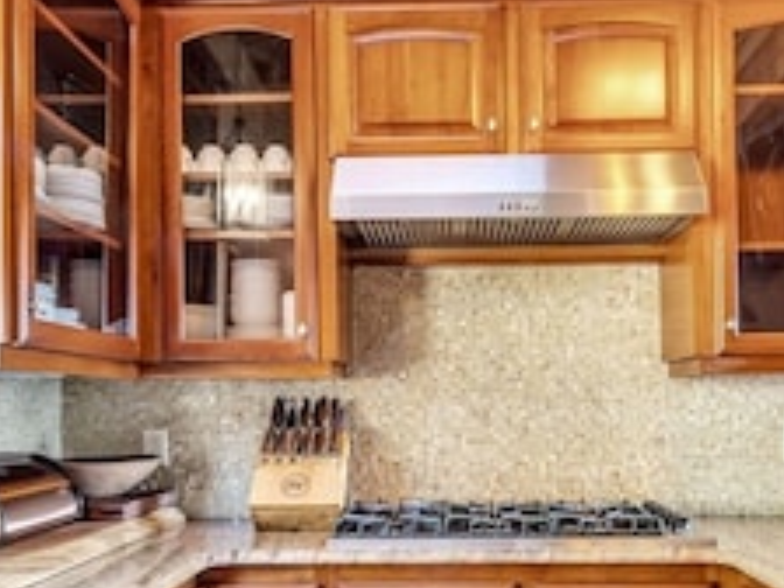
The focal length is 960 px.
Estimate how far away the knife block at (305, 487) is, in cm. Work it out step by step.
Edges: (250, 480), (349, 480)
Physical span: about 26.8 cm
Span in pixels = 349 - 250 = 99 px
Depth = focal length * physical span / span in pixels = 960 * 26.8 / 99 = 259.9 cm
